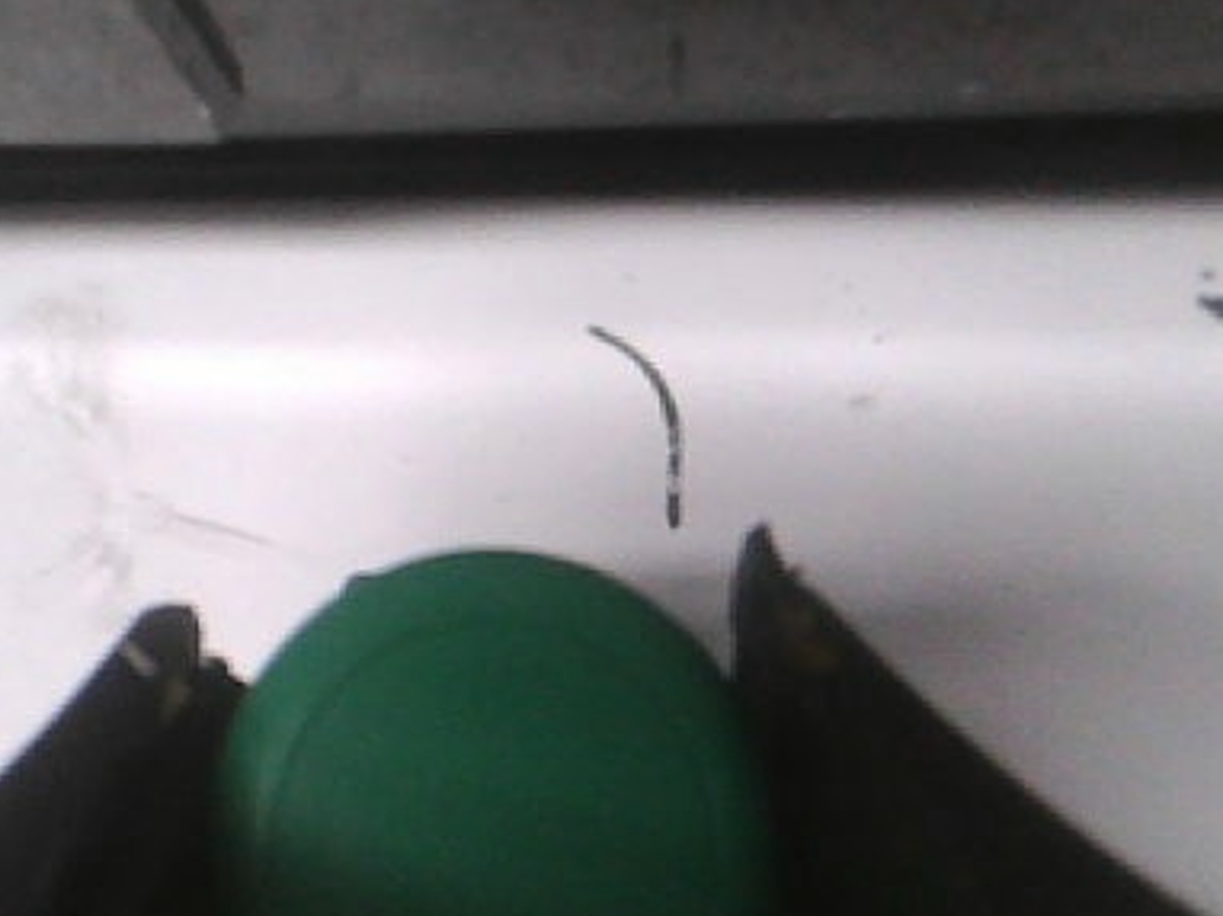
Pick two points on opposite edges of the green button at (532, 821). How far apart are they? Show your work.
Actual size ≈ 2.9 cm
Edges: (219, 821), (763, 821)
Apparent size = 763 - 219 = 544 px
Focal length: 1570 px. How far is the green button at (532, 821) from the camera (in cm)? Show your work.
Distance from the camera = focal length · actual size / apparent size = 1570 · 2.9 / 544 = 8.4 cm
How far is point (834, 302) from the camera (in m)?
0.202
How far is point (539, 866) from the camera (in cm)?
7.9
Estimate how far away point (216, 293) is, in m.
0.212
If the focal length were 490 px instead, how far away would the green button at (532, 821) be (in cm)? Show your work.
Distance from the camera = focal length · actual size / apparent size = 490 · 2.9 / 544 = 2.6 cm
